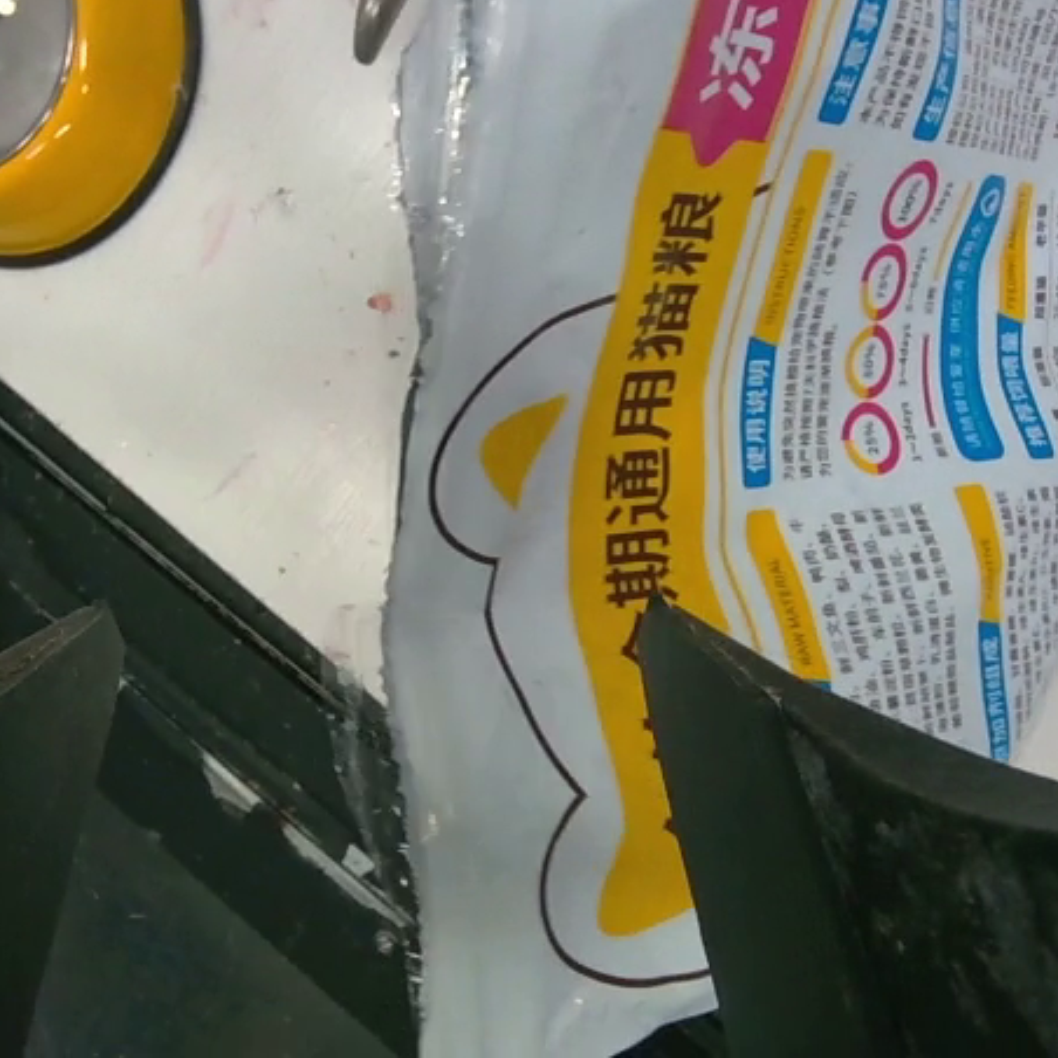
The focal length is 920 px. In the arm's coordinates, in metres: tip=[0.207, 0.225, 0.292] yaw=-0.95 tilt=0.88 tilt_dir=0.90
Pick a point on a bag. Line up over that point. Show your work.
Bag: at (766, 204)
Spot straight below the gripper: (428, 599)
Gap right in the picture ≈ 0.061 m
Gap up in the picture ≈ 0.079 m
Picture right, in the arm's axes = (cos(yaw), sin(yaw)) = (cos(-0.95), sin(-0.95)) = (0.582, -0.813)
Picture up, in the arm's axes = (-sin(yaw), cos(yaw)) = (0.813, 0.582)
Move = gap right · picture right + gap up · picture up = 0.061 · (0.582, -0.813) + 0.079 · (0.813, 0.582) = (0.100, -0.004) m
New position = tip + move = (0.207, 0.225) + (0.100, -0.004) = (0.307, 0.221) m
Distance to move = √(0.100² + (-0.004)²) = 0.100 m
Lined up already (within 0.02 m)? 0.100 ≥ 0.02, so no
